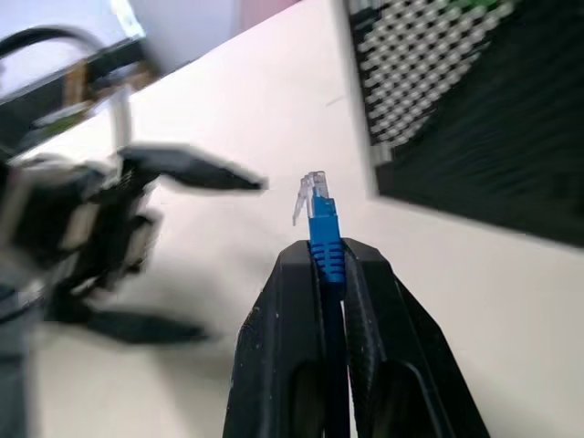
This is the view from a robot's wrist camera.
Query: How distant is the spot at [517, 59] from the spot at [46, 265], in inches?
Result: 9.0in
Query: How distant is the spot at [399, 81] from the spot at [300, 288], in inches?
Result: 6.6in
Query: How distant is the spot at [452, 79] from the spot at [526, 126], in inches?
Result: 1.7in
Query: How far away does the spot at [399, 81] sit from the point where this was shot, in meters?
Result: 0.200m
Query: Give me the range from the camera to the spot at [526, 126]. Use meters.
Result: 0.177m
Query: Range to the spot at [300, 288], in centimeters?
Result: 7.2cm
